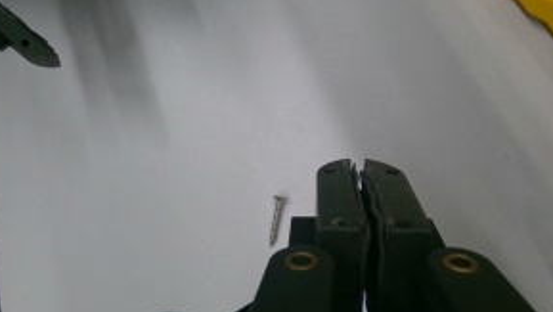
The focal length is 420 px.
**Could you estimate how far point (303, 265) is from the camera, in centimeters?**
6.9cm

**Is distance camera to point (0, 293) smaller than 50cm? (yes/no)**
Yes

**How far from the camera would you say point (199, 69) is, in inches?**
9.7in

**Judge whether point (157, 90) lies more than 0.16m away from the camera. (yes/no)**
Yes

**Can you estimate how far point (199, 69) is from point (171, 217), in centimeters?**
8.7cm

